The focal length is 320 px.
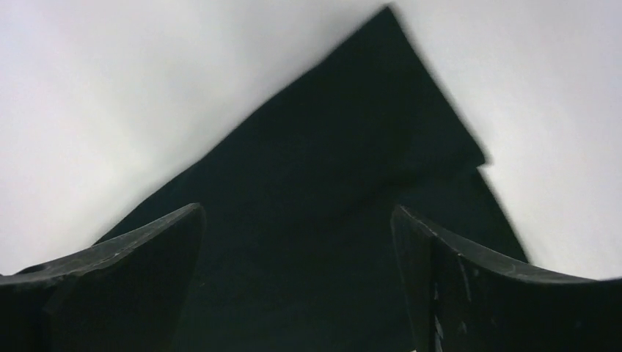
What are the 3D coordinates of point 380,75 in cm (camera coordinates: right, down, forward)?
(4.5, -6.1, 19.3)

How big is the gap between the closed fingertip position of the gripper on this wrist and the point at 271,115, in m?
0.087

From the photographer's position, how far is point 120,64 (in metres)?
0.214

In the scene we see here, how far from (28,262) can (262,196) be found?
24.3cm

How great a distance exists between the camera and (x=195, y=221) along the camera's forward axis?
13.8 centimetres

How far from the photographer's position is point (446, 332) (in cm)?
8.9

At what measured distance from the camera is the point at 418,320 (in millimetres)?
112

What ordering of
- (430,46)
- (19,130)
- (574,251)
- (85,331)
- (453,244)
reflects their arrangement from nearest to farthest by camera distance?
(85,331)
(453,244)
(430,46)
(574,251)
(19,130)

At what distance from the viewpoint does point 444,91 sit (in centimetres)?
19.1

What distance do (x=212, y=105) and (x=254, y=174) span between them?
5.6 cm

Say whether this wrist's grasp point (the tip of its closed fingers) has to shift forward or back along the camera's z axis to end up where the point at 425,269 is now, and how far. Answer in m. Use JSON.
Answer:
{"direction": "back", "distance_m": 0.045}

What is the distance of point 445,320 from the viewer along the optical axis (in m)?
0.089

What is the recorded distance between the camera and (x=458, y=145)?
0.659 feet

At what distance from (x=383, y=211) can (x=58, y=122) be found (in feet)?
0.825

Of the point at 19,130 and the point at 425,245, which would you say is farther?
the point at 19,130

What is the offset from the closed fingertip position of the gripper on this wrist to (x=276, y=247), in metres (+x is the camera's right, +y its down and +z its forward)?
(-0.018, 0.039, 0.095)

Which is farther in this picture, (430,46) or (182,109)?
(182,109)

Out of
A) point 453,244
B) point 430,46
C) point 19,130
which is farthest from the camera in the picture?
point 19,130

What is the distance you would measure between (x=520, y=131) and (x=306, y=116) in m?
0.134

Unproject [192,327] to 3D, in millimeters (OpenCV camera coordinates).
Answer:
(-105, 140, 284)

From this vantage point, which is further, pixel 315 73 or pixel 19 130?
pixel 19 130

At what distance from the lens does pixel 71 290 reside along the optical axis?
68 millimetres

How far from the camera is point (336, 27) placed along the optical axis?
18.8 cm

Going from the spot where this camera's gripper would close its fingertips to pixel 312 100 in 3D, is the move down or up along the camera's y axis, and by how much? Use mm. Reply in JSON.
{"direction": "up", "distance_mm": 66}

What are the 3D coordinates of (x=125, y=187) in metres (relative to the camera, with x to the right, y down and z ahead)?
(-0.144, 0.010, 0.247)

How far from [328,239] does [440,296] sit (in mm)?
147

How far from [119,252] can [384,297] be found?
20.7cm
